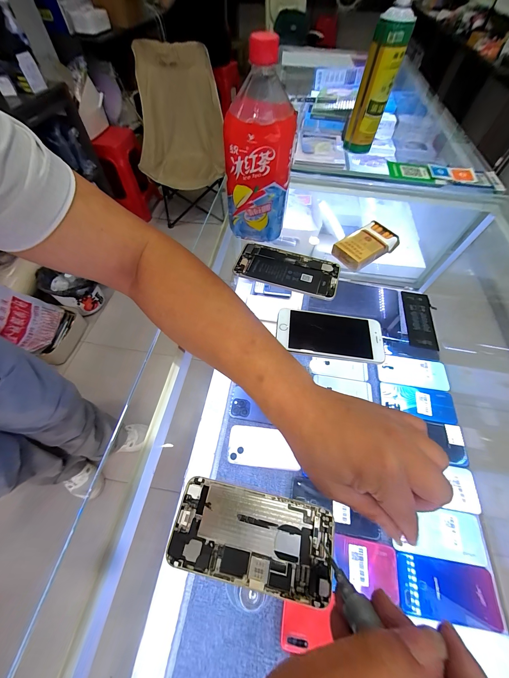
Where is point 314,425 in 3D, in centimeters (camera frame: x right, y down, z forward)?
(5.0, 7.2, 20.9)

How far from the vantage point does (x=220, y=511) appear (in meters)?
0.228

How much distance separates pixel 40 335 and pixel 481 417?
1648 millimetres

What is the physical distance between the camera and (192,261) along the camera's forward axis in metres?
0.282

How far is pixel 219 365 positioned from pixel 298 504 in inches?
5.92

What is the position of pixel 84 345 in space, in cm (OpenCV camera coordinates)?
(-90.0, 3.2, 131.8)

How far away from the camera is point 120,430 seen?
3.424 feet

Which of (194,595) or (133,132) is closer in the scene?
(194,595)

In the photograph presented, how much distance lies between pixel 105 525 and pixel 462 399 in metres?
1.223

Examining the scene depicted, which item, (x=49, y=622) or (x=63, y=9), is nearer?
(x=49, y=622)

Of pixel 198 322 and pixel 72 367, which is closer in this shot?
pixel 198 322

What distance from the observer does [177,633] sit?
1.222 feet

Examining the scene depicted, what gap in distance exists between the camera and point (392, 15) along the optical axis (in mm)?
450

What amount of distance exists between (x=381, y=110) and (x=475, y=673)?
797 millimetres

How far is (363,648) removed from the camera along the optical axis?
12.1 centimetres

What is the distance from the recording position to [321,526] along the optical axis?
0.723ft

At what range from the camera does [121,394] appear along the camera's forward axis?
130.1cm

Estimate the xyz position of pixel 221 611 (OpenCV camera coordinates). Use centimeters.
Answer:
(-5.0, 42.3, 38.6)

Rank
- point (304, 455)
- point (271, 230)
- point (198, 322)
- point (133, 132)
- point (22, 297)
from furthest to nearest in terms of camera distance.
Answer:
point (133, 132), point (22, 297), point (271, 230), point (198, 322), point (304, 455)

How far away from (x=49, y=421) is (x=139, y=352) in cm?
61.8

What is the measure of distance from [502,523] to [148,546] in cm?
113.2

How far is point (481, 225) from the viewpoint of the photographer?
0.551 metres

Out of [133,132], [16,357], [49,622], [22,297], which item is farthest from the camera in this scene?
[133,132]
